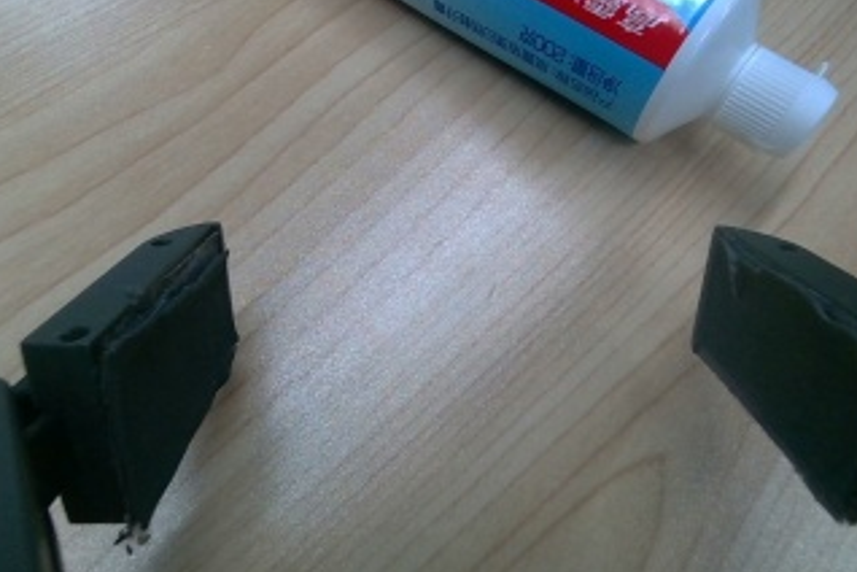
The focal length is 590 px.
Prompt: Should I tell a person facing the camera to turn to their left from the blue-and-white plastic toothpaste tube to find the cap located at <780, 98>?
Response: yes

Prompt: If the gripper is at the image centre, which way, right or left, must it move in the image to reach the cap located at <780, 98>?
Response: right

